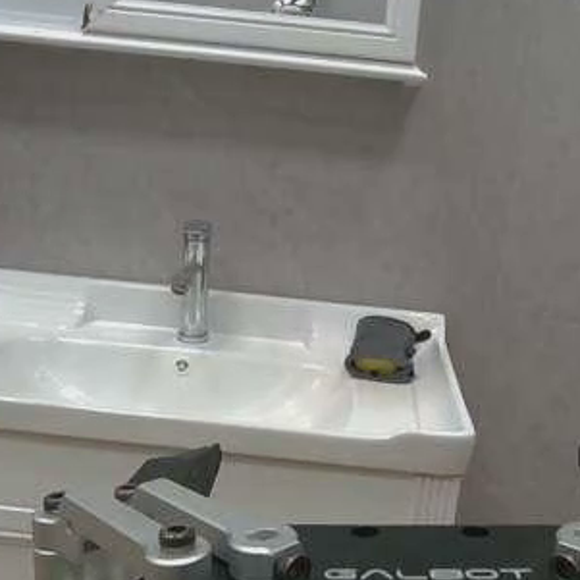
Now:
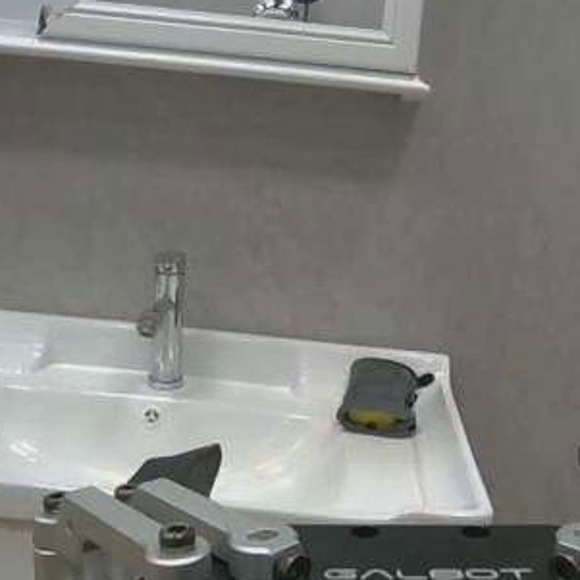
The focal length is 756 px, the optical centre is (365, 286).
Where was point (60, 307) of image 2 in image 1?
[99, 271]
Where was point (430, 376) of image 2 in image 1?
[428, 332]
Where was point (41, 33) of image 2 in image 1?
[85, 28]
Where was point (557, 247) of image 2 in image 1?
[542, 218]
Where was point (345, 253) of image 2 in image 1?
[353, 223]
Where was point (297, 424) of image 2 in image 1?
[309, 373]
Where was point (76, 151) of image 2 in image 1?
[112, 131]
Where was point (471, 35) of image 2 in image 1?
[465, 27]
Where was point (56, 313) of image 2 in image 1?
[95, 276]
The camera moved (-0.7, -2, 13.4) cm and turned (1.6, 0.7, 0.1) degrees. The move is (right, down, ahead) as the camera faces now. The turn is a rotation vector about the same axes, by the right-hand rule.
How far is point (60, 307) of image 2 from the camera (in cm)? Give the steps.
In image 1: (99, 271)
Lens distortion: small
Corrected for the turn = (99, 271) rotated by (-1.6, -0.7, -0.1) degrees = (89, 293)
Parallax in x = 89 − 60 = 29 px
Pixels from centre = 89 − 365 = -276 px
Depth = (focal length × move right − pixels from centre × move ahead) / parallax = (756 × (-0.7) − (-276) × 13.4) / 29 = (-529.2 − (-3698.4)) / 29 = 3169.2 / 29 = 109.3 cm
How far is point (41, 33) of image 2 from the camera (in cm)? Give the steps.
In image 1: (85, 28)
Lens distortion: small
Corrected for the turn = (85, 28) rotated by (-1.6, -0.7, -0.1) degrees = (77, 51)
Parallax in x = 77 − 41 = 36 px
Pixels from centre = 77 − 365 = -288 px
Depth = (focal length × move right − pixels from centre × move ahead) / parallax = (756 × (-0.7) − (-288) × 13.4) / 36 = (-529.2 − (-3859.2)) / 36 = 3330 / 36 = 92.5 cm
